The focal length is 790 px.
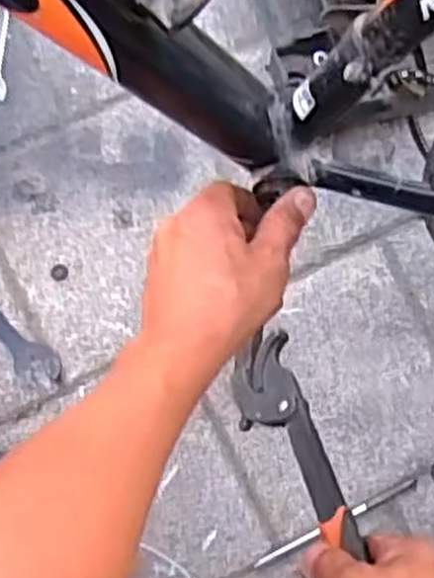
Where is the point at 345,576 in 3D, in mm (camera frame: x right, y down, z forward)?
(79, 178, 470)

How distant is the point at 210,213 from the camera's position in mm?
482

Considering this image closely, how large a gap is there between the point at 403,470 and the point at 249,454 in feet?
0.546

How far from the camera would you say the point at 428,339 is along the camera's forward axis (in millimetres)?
843

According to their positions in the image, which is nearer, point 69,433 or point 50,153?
point 69,433

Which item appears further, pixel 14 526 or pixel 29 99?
pixel 29 99

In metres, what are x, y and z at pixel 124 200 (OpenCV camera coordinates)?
(-0.097, -0.091, 0.846)

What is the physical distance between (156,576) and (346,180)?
46.1 centimetres

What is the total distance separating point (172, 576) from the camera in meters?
0.783

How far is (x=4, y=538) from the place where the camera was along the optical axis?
0.311 m

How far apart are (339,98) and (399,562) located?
28.7 centimetres

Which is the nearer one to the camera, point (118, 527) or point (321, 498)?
point (118, 527)

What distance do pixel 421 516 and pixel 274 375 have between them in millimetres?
290

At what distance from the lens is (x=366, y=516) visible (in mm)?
814

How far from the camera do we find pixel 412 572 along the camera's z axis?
0.469 m

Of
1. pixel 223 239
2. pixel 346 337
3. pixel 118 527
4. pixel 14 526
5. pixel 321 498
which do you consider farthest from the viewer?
pixel 346 337

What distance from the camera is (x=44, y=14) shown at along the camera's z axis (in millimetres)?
383

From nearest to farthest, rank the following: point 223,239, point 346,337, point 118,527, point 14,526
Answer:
point 14,526 → point 118,527 → point 223,239 → point 346,337

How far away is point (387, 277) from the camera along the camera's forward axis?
0.851 m

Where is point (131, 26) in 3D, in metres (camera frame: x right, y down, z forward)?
(-0.042, -0.131, 0.416)

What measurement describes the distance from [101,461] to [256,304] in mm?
160

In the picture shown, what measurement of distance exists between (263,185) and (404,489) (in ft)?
1.404

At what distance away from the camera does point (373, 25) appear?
16.94 inches
